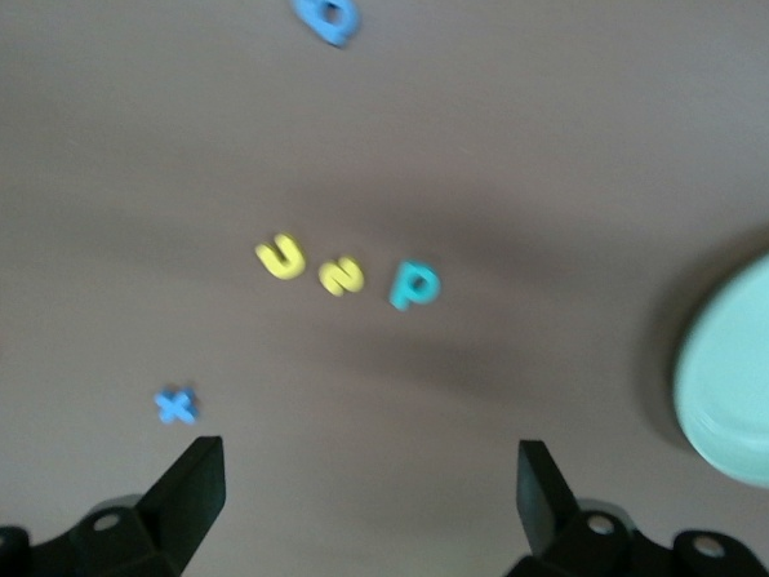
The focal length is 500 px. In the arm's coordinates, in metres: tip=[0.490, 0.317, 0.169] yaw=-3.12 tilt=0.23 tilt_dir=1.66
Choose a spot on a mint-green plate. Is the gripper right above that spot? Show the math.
Mint-green plate: pixel (747, 356)
Where the gripper would land: (384, 270)
Offset right in the picture ≈ 0.254 m
Offset up in the picture ≈ -0.068 m
Picture right, in the arm's axes = (cos(yaw), sin(yaw)) = (cos(-3.12), sin(-3.12)) = (-1.000, -0.022)
Picture up, in the arm's axes = (-sin(yaw), cos(yaw)) = (0.022, -1.000)
Move = offset right × picture right + offset up × picture up = 0.254 × (-1.000, -0.022) + (-0.068) × (0.022, -1.000) = (-0.255, 0.062) m
Target = tip + move = (0.490, 0.317) + (-0.255, 0.062) = (0.235, 0.379) m
Distance to move = √((-0.255)² + 0.062²) = 0.262 m
Lined up (within 0.02 m)? 0.262 ≥ 0.02, so no
